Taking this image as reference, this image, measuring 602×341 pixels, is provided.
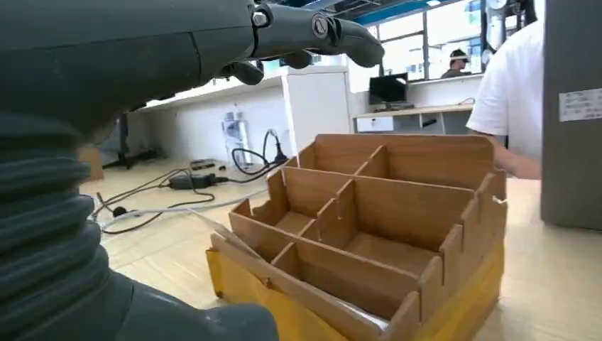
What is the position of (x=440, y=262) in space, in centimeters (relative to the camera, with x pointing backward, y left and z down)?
(-16.6, -7.2, 4.7)

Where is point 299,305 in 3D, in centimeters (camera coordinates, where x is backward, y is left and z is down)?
(-19.2, 0.6, 8.2)

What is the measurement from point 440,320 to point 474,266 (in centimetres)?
4.6

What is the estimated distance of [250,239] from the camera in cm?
27.9

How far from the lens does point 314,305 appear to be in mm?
179

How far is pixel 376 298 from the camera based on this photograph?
185 millimetres

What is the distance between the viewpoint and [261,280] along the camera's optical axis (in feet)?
0.74

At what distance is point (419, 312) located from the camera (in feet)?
0.52

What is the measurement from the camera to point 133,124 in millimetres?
1428

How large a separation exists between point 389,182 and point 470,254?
7.6 cm

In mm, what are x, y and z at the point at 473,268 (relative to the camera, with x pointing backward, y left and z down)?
(-197, -107, 60)

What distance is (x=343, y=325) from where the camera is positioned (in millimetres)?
161

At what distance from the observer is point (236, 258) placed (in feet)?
0.83

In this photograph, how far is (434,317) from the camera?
0.17 m
